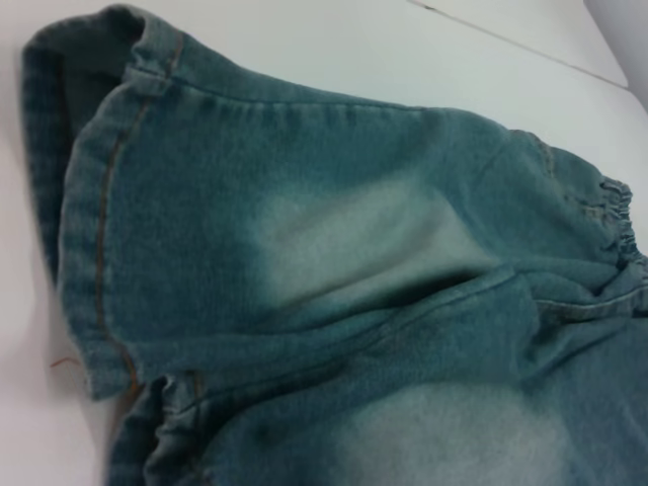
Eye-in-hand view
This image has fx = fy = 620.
As for point (601, 195) and point (404, 433), the farther away is point (601, 195).
Seen from the camera, point (154, 183) lies at a depth of 25.2 cm.
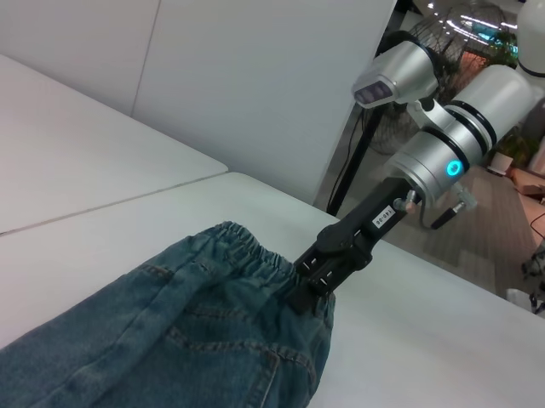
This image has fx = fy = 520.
As for point (85, 364) and point (149, 65), the farther away is point (149, 65).
Seen from the camera, point (316, 34) lies at a depth of 79.8 cm.
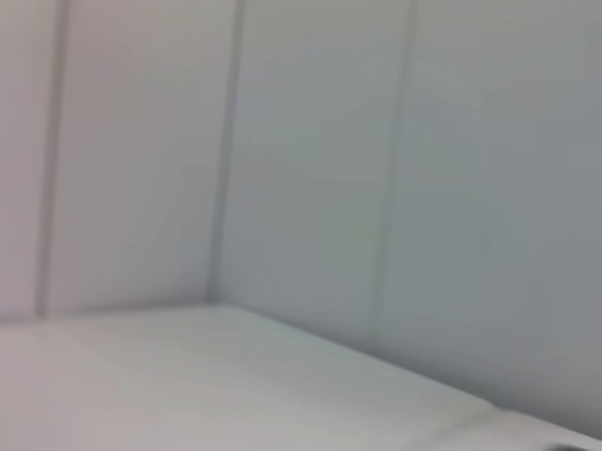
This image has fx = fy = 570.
As for point (541, 436) and point (203, 234), the farther away is point (203, 234).
Seen from the camera, the pale wall at (376, 141) lies at a depth of 92.6 cm.
